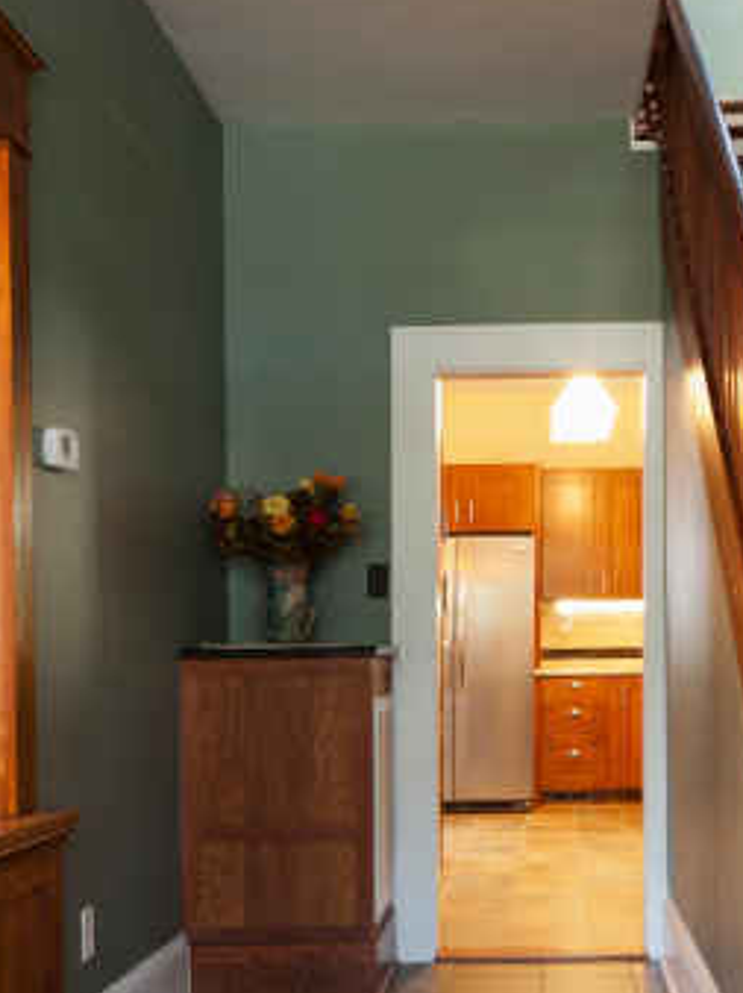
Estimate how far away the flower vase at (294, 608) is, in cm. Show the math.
Endpoints: (291, 562), (291, 645)
Real span ~ 27.0 cm
Apparent span = 645 - 562 = 83 px
Focal length ~ 1420 px
Depth = focal length * real span / apparent span = 1420 * 27.0 / 83 = 461.9 cm
